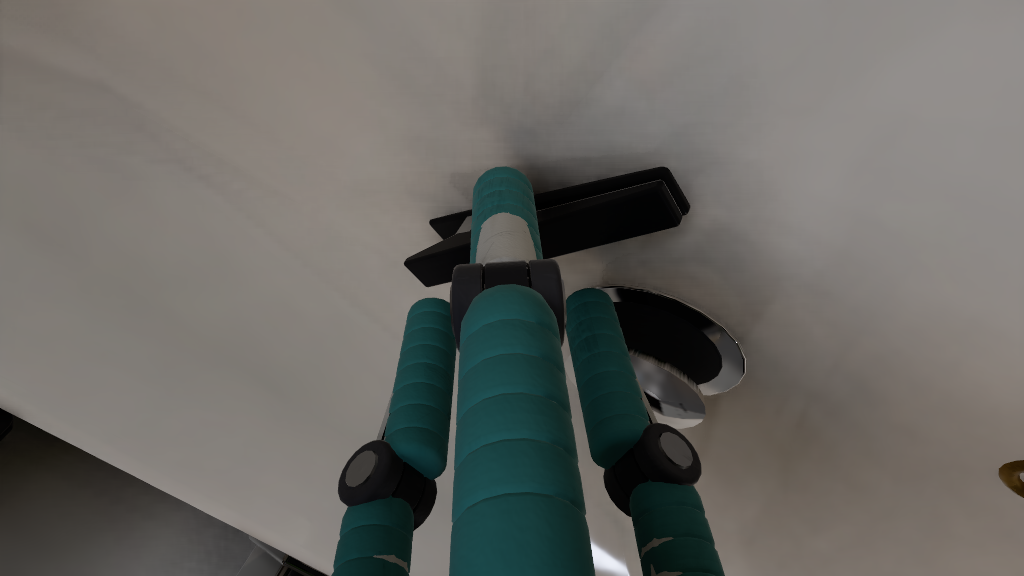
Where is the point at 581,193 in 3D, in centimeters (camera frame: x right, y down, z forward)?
(1.7, -2.3, 13.4)

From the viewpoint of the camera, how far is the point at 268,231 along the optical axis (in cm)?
19.4

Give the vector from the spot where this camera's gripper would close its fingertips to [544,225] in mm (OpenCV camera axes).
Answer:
(9, -19, 3)

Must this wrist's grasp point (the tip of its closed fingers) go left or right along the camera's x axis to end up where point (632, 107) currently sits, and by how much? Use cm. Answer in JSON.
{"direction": "right", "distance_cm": 2.5}

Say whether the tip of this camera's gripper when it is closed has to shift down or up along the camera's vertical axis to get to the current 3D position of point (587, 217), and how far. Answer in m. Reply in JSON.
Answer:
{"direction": "up", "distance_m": 0.021}

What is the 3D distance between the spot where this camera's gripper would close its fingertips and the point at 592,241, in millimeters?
26

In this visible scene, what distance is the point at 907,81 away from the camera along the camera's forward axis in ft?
0.273

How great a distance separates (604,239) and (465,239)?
0.136ft

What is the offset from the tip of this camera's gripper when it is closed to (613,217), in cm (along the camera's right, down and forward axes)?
(2.4, -2.0, -0.6)

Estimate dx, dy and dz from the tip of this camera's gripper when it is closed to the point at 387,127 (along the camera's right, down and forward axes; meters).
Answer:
(-0.033, -0.047, 0.013)

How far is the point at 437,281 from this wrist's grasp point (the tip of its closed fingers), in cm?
4.4

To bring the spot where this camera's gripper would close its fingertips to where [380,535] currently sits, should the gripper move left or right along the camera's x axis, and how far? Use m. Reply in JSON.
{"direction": "left", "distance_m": 0.023}

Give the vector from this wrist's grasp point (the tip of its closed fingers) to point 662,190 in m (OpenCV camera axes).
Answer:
(0.033, -0.025, -0.015)

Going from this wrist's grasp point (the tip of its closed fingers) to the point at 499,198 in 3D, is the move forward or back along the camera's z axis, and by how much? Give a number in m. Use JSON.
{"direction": "back", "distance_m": 0.023}

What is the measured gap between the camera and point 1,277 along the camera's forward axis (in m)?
0.158

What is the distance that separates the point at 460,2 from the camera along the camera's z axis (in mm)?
102

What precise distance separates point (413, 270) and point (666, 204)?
82 millimetres

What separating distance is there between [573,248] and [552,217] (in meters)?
0.010

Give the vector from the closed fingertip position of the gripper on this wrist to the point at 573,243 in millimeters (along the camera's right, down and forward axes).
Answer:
(16, -15, 4)

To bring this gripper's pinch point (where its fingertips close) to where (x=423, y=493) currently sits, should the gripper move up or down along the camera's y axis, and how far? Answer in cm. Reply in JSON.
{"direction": "down", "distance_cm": 3.8}
